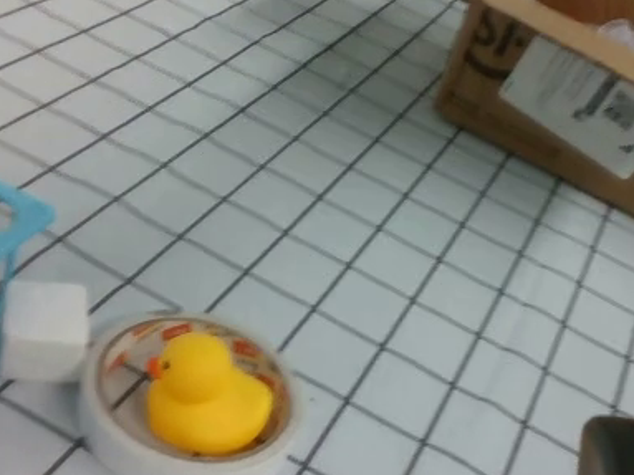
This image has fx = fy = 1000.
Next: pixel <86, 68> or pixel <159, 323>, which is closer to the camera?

Pixel <159, 323>

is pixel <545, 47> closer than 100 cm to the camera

Yes

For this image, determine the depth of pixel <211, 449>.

40.6 cm

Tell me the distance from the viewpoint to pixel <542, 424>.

49.1 cm

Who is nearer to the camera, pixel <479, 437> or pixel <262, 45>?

Pixel <479, 437>

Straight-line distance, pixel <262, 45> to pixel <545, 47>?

21.7 cm

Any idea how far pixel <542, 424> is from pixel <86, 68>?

36.4 cm

